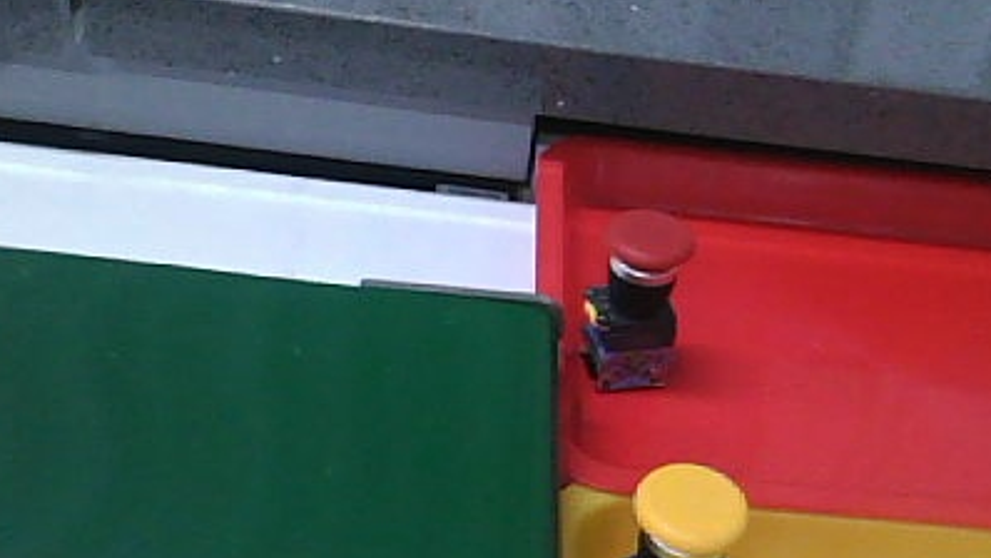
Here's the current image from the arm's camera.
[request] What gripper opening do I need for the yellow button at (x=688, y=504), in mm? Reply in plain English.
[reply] Something like 37 millimetres.
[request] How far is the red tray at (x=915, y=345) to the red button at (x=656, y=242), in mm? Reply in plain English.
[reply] I get 167 millimetres.
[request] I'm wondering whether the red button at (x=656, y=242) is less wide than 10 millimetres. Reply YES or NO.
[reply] NO
